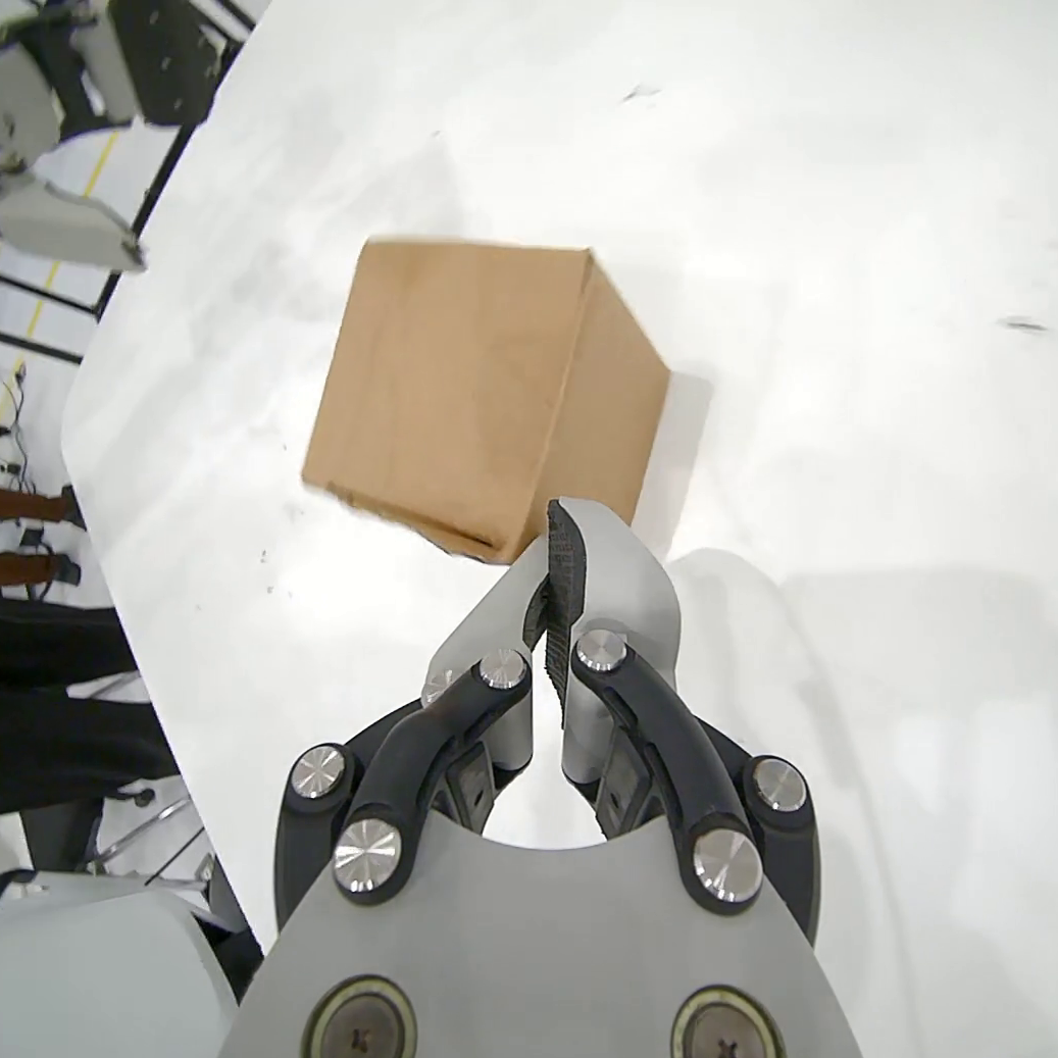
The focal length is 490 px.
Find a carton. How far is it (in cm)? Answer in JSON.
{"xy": [480, 399], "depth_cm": 13.0}
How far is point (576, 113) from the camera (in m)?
0.213
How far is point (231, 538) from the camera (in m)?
0.302
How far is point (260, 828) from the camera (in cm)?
26.9
